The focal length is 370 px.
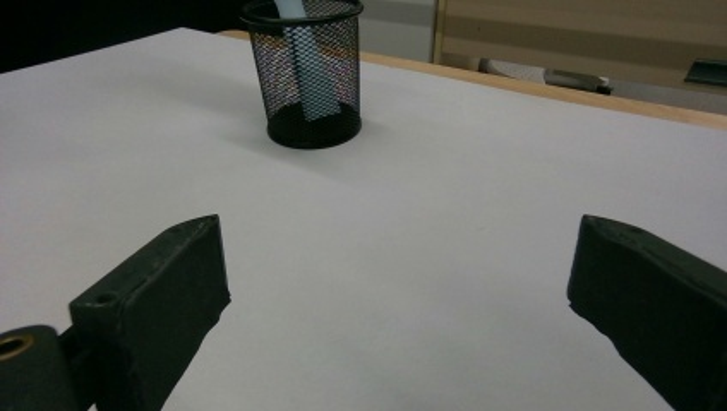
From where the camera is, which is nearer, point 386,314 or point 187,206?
point 386,314

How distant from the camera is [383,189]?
257 millimetres

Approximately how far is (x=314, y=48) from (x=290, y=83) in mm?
31

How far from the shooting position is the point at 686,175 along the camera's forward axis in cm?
26.2

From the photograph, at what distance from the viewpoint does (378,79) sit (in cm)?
42.2

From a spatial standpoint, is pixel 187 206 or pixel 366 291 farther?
pixel 187 206

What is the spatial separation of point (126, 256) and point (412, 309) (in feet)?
0.536

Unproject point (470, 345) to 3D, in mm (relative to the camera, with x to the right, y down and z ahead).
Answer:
(48, 62, 165)

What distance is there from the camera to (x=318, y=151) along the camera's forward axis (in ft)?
0.978

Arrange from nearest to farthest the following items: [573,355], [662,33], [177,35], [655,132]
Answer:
[573,355], [655,132], [177,35], [662,33]

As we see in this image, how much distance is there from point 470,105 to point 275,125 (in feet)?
0.620

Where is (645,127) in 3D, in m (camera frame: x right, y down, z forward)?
(0.244, -0.067, 0.319)

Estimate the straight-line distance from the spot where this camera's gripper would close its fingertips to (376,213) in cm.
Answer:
12.5

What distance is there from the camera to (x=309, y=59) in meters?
0.259

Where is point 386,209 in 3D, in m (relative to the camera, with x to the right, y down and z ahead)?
(0.015, 0.003, 0.240)

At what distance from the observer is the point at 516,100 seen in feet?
1.215

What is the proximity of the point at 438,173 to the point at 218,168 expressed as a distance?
16.4cm

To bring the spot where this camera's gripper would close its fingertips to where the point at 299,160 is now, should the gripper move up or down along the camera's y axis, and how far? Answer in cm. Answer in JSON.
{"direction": "up", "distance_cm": 4.1}

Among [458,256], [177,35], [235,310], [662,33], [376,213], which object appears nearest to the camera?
[235,310]

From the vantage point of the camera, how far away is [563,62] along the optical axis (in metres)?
1.272

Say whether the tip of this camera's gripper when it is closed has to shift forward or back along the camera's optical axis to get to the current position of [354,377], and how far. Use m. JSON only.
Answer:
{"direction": "forward", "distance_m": 0.042}

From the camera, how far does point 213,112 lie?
1.184 feet

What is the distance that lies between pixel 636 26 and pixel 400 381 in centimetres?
138.7

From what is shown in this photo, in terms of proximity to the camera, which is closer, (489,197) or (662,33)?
(489,197)

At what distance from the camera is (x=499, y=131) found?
320mm

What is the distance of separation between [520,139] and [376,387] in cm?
23.9

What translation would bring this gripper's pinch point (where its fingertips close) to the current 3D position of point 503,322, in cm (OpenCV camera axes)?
(5.7, 4.9, 6.1)
